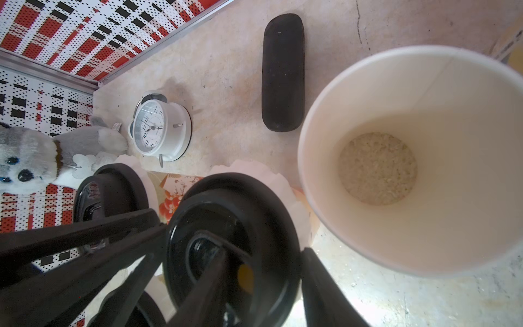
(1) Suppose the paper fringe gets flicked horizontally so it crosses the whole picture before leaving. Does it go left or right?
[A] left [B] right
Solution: [B] right
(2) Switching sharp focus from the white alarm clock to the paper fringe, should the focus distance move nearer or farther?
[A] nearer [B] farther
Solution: [A] nearer
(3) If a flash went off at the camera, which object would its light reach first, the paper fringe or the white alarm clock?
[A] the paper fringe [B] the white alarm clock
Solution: [A] the paper fringe
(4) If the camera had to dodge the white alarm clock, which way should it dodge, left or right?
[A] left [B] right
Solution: [B] right
